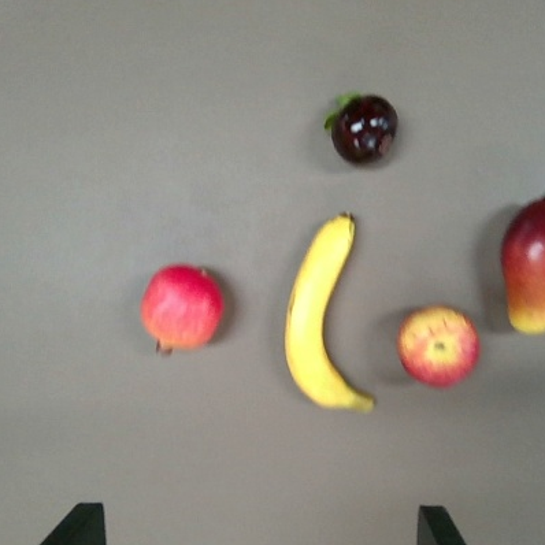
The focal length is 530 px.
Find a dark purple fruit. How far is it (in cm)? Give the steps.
Pixel: (362, 128)
Edge pixels: (345, 160), (377, 96)
Apparent size = √((377 − 345)² + (160 − 96)²) = 72 px
Real size ≈ 6.0 cm
Depth = focal length × real size ÷ apparent size = 530 × 6.0 ÷ 72 = 44.2 cm
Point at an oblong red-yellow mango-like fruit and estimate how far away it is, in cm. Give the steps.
Pixel: (541, 251)
Edge pixels: (541, 197), (541, 333)
Apparent size = 333 − 197 = 136 px
Real size ≈ 12.1 cm
Depth = focal length × real size ÷ apparent size = 530 × 12.1 ÷ 136 = 47.2 cm
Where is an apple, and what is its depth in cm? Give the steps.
Pixel: (437, 337)
Edge pixels: (397, 346), (478, 346)
Apparent size = 478 − 397 = 81 px
Real size ≈ 7.0 cm
Depth = focal length × real size ÷ apparent size = 530 × 7.0 ÷ 81 = 45.8 cm
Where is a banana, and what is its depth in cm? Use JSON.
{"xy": [319, 381], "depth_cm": 50.9}
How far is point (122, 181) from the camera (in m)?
0.535
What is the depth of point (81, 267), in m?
0.548
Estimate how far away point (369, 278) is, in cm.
52.7
